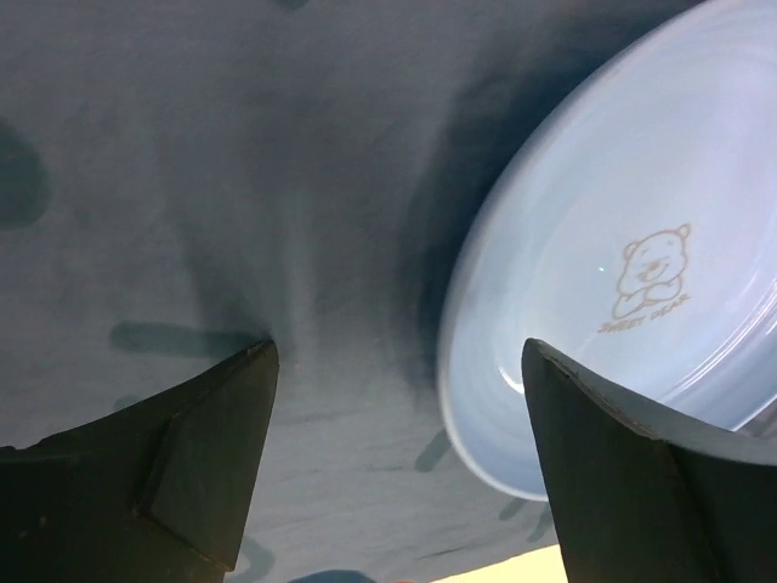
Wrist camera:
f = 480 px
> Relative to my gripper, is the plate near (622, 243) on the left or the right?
right
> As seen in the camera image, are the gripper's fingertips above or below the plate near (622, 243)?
below
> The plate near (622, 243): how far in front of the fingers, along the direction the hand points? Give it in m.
0.043 meters
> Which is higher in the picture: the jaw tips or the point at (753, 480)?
the jaw tips
